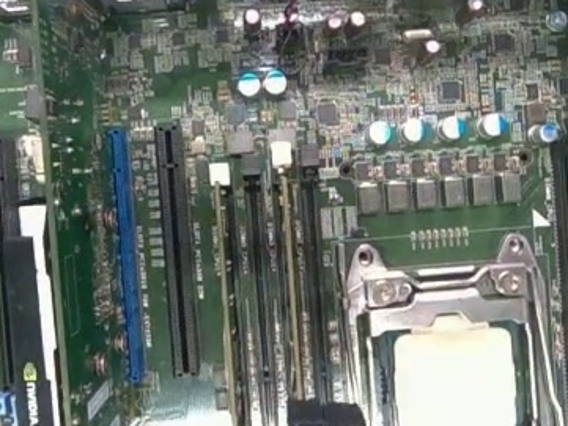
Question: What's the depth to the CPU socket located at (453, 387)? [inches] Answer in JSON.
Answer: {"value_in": 8.9}

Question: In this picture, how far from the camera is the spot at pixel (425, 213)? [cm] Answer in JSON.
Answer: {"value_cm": 23.0}

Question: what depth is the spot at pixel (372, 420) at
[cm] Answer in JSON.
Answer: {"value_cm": 22.9}

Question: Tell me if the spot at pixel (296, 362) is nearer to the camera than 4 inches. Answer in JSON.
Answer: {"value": false}

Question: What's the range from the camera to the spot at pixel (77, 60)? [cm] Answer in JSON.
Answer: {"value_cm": 18.1}

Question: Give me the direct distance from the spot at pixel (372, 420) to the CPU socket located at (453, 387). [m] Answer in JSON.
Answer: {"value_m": 0.032}

